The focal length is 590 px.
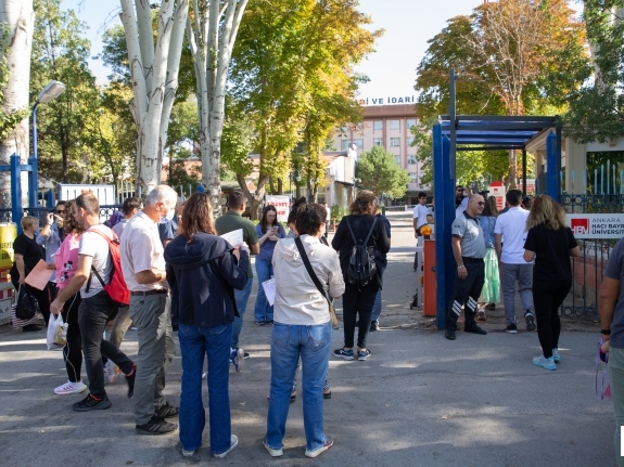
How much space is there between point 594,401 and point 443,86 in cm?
2243

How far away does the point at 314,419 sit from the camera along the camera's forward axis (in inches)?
161

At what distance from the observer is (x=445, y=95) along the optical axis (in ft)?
85.4

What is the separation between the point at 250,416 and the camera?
4.93 metres

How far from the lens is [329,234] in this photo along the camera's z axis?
2814 centimetres

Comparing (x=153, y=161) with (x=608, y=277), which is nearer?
(x=608, y=277)

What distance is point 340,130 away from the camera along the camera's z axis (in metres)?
33.3

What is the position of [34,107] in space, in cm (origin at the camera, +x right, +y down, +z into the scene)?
(-564, -256, 1191)

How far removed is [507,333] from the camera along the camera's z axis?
744 cm

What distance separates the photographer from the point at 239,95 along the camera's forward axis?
87.1 feet

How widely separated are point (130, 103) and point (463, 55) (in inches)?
705

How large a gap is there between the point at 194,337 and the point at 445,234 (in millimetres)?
4373

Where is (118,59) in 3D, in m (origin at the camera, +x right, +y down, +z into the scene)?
(-9.25, -8.37, 28.15)

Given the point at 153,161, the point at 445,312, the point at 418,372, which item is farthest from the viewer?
the point at 153,161

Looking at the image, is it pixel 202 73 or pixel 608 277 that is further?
pixel 202 73

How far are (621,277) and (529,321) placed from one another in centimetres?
406

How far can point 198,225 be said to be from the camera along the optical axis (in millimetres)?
4093

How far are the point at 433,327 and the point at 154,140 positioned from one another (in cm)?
500

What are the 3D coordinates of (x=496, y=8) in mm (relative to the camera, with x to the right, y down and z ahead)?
(6582, -8058, 21201)

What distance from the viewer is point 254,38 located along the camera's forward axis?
2462cm

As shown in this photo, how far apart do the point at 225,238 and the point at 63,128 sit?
25403 millimetres

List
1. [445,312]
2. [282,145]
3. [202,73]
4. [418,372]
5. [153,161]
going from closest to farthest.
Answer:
[418,372]
[445,312]
[153,161]
[202,73]
[282,145]
